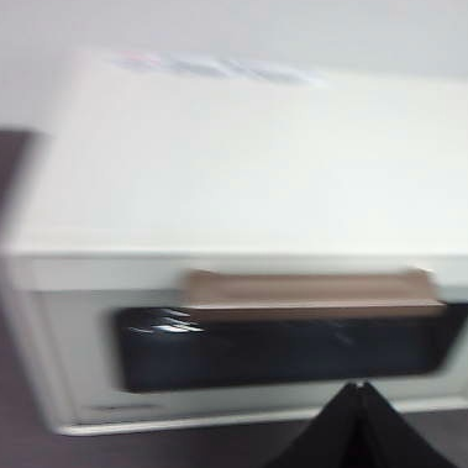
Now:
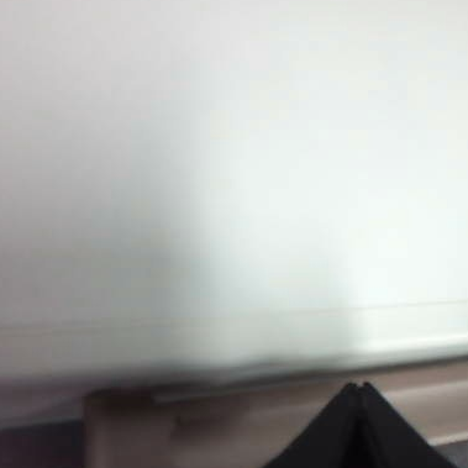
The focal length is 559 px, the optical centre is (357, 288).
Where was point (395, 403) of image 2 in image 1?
[345, 289]
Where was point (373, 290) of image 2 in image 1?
[330, 231]
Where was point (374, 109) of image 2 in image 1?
[343, 155]
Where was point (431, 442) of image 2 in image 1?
[363, 304]
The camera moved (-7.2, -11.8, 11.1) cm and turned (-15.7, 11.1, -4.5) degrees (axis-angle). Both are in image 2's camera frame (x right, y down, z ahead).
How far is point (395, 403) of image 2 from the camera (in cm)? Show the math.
Match in image 1: (345, 289)
Lens distortion: small
With the camera's turn undone = (345, 289) rotated by (15.7, -11.1, 4.5) degrees = (238, 124)
Disparity in y = 124 − 403 = -279 px
Pixels from centre = 124 − 288 = -164 px
Depth = (focal length × move down − pixels from centre × move ahead) / disparity = (559 × (-11.8) − (-164) × 11.1) / (-279) = (-6596.2 − (-1820.4)) / (-279) = -4775.8 / (-279) = 17.1 cm
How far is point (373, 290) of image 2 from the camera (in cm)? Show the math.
Match in image 1: (330, 231)
Lens distortion: small
With the camera's turn undone = (330, 231) rotated by (15.7, -11.1, 4.5) degrees = (224, 56)
Disparity in y = 56 − 290 = -234 px
Pixels from centre = 56 − 288 = -232 px
Depth = (focal length × move down − pixels from centre × move ahead) / disparity = (559 × (-11.8) − (-232) × 11.1) / (-234) = (-6596.2 − (-2575.2)) / (-234) = -4021 / (-234) = 17.2 cm
